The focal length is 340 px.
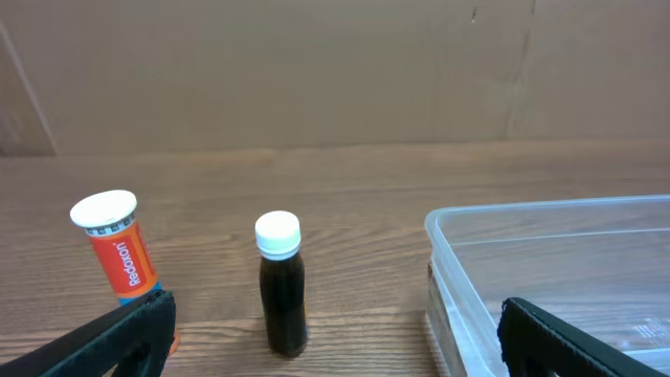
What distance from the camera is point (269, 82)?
0.56 meters

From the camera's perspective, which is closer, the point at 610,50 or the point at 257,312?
the point at 257,312

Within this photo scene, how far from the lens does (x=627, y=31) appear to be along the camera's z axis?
0.57 m

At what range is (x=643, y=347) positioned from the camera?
272 mm

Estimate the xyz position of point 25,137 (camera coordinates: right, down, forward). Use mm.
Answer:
(-530, -88, 571)

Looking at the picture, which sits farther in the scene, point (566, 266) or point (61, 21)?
point (61, 21)

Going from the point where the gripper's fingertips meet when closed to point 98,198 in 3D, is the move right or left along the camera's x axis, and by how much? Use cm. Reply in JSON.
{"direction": "left", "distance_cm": 14.7}

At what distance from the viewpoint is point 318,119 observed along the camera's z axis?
59.9 cm

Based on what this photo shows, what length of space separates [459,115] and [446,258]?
1.528ft

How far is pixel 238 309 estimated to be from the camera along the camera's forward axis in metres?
0.30

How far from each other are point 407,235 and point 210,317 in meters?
0.23

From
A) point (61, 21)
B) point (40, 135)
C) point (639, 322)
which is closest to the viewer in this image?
point (639, 322)

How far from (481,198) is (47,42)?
67.5 cm

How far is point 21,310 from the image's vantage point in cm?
30.2

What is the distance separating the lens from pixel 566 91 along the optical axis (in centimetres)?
61.2

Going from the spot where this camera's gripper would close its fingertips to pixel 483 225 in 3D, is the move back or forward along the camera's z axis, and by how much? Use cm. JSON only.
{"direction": "forward", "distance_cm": 17.0}

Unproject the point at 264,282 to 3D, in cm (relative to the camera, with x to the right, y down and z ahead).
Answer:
(-5.0, 6.3, 23.2)

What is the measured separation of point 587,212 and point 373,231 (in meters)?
0.21

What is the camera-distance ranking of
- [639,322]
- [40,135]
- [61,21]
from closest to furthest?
[639,322], [61,21], [40,135]

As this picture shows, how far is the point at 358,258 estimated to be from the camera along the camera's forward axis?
362 mm

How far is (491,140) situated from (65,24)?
0.72 metres

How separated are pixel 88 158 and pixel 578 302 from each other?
72.0cm

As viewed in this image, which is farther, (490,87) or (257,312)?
(490,87)

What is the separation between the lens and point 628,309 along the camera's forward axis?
0.995ft

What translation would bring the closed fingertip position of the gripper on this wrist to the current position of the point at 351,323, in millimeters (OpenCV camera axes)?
(13, 80, 196)

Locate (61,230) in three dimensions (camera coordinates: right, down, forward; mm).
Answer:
(-331, 49, 403)

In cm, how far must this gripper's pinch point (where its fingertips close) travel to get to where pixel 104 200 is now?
18.3
